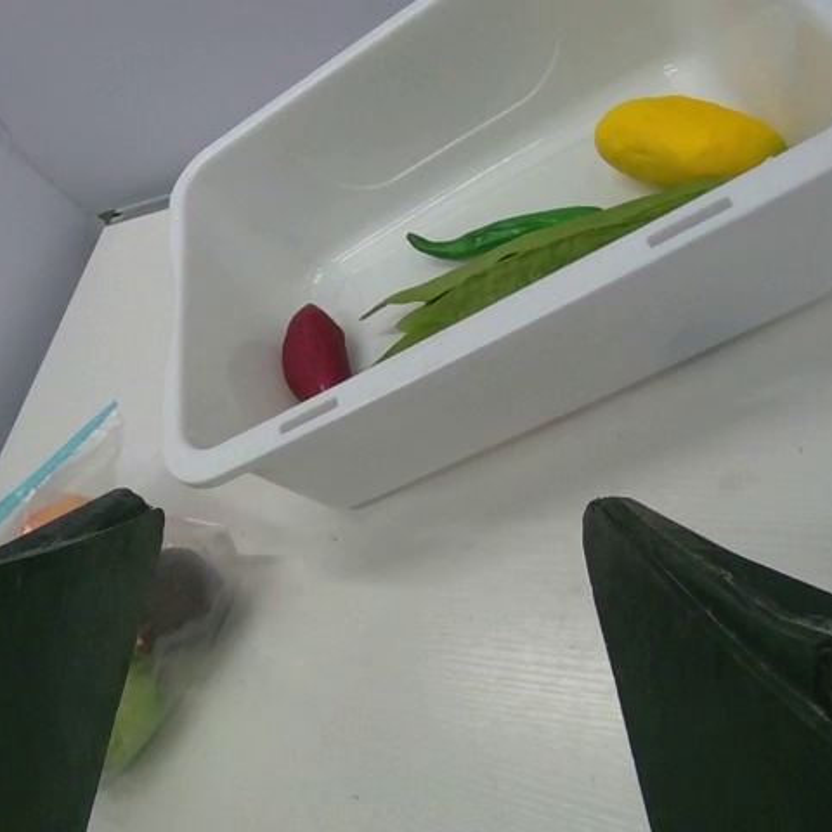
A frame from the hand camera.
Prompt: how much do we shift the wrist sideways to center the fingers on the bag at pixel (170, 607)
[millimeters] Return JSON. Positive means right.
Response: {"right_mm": -152}

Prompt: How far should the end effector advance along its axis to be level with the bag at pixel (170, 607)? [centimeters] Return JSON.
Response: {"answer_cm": 16.0}

